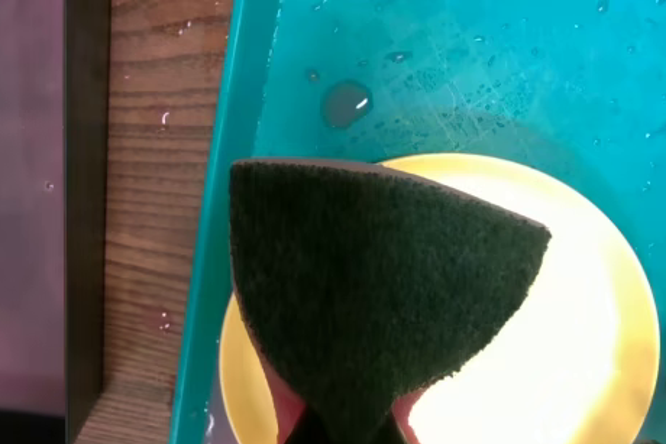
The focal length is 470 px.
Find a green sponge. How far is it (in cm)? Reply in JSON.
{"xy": [387, 266], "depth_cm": 7.6}
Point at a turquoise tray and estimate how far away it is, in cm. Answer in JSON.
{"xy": [634, 94], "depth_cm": 19.4}
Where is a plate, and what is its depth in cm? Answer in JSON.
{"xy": [527, 424], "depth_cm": 22.6}
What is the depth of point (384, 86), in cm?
19.5
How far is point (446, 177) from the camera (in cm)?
18.6
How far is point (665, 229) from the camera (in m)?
0.21
